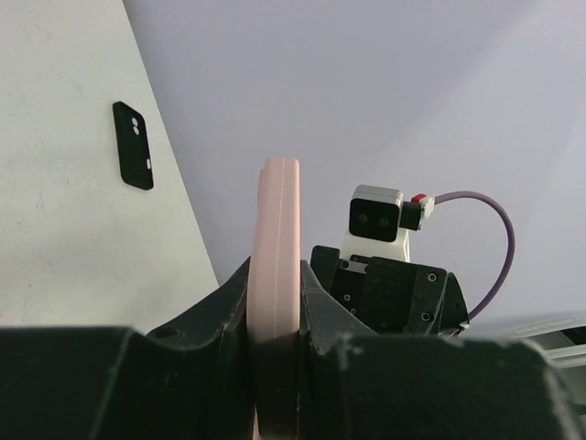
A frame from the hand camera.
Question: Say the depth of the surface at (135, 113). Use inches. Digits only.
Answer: 25.9

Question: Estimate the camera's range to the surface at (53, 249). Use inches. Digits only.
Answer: 16.8

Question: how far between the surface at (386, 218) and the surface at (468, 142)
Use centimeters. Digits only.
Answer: 59.0

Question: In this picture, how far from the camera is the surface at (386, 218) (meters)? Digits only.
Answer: 0.298

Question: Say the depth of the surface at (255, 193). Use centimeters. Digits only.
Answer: 83.0

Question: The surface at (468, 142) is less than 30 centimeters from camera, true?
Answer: No

